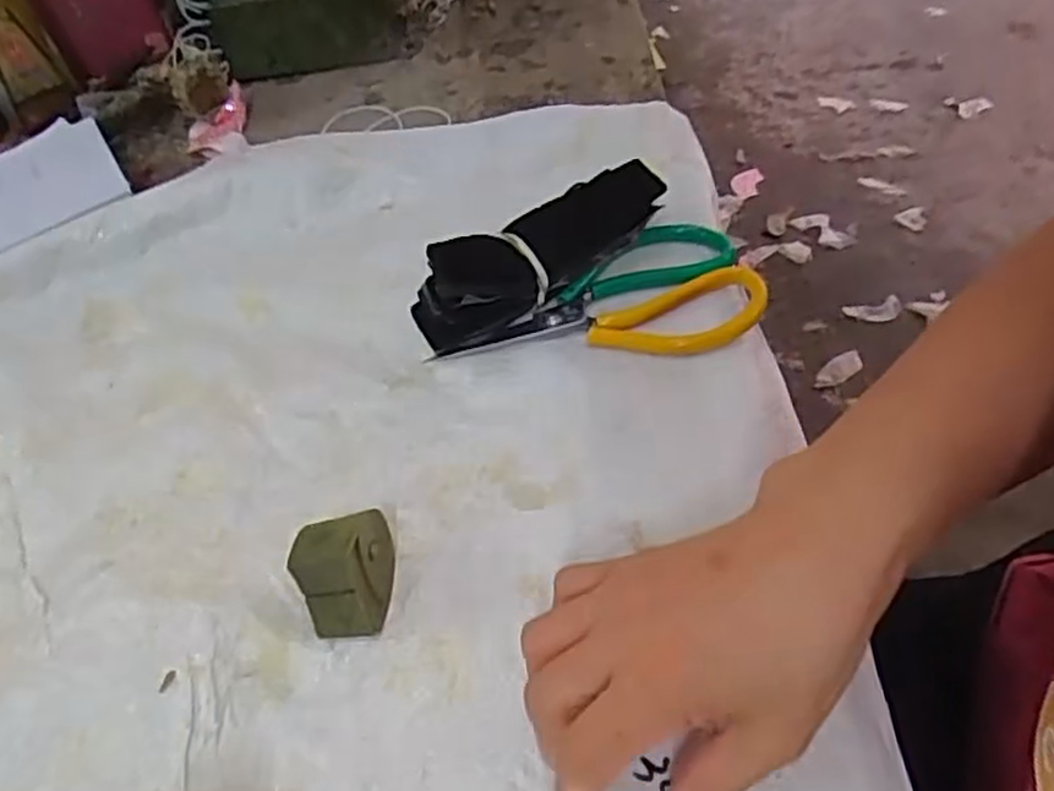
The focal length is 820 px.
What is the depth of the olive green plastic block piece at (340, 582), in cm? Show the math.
Opposite edges: (343, 515), (342, 639)
Actual size ≈ 5.4 cm
Size in the image = √((343 - 342)² + (639 - 515)²) = 124 px
Distance = focal length × actual size / size in the image = 820 × 5.4 / 124 = 35.7 cm
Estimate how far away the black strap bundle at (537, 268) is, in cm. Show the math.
Opposite edges: (411, 312), (658, 208)
Actual size ≈ 16.0 cm
Size in the image = √((658 - 411)² + (312 - 208)²) = 268 px
Distance = focal length × actual size / size in the image = 820 × 16.0 / 268 = 49.0 cm
